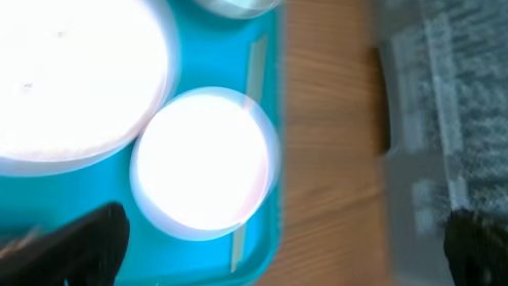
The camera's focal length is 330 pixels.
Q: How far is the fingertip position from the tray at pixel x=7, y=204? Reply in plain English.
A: Close to 0.260 m.
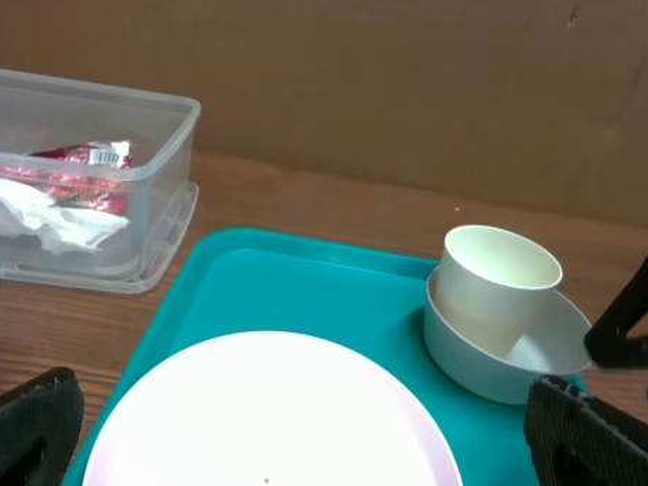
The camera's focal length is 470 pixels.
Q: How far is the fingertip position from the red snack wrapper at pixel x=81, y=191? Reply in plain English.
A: Close to 0.281 m.
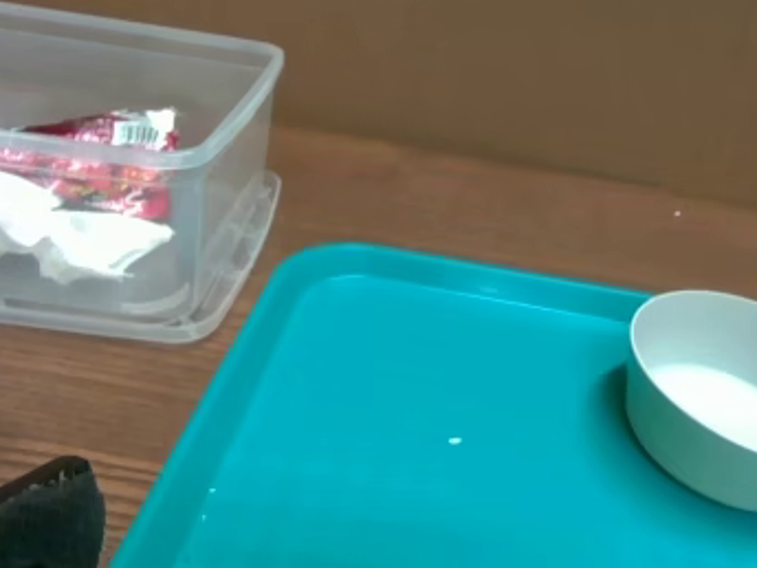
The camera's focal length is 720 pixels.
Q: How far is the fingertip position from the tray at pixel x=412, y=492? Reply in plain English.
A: Close to 0.216 m.
